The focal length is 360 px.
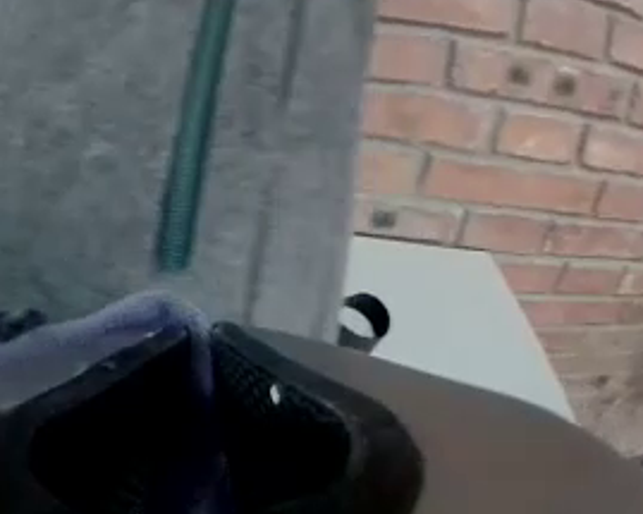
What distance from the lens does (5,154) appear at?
105mm

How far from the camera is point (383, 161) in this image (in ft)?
1.281

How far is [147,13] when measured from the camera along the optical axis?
0.381ft

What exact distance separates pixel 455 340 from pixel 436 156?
18.3 cm

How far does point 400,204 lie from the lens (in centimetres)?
42.2

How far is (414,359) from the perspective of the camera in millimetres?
315

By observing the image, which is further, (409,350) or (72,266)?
(409,350)

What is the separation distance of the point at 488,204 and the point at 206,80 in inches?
15.14

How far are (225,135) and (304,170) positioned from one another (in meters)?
0.038

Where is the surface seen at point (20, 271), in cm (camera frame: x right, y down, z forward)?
(-11.7, 1.3, 11.4)

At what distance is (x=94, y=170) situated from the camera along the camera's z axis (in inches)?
4.34

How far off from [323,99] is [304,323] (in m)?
0.099

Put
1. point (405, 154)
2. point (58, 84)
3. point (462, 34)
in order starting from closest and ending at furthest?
point (58, 84)
point (462, 34)
point (405, 154)

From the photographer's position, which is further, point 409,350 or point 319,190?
point 409,350

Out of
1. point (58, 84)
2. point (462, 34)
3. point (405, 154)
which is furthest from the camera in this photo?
point (405, 154)

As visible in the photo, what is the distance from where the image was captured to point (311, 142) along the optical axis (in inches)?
5.95

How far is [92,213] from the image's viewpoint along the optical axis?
113 millimetres

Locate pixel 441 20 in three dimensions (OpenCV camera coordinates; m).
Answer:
(0.128, -0.213, 0.307)

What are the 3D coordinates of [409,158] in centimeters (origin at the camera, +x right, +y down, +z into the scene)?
(9.7, -10.0, 39.1)

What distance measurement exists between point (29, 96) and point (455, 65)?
0.365m

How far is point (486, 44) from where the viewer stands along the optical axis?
0.322 metres

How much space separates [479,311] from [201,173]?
1.089 ft

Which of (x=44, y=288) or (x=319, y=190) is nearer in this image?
(x=44, y=288)
